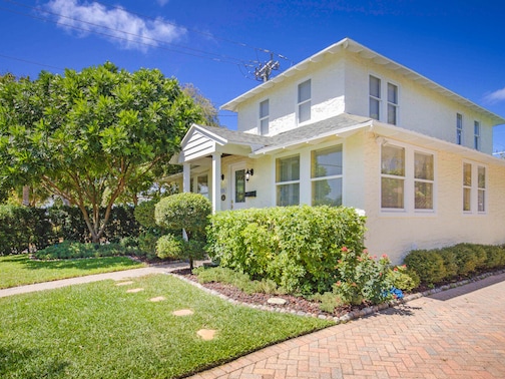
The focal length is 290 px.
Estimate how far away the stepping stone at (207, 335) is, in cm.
395.1
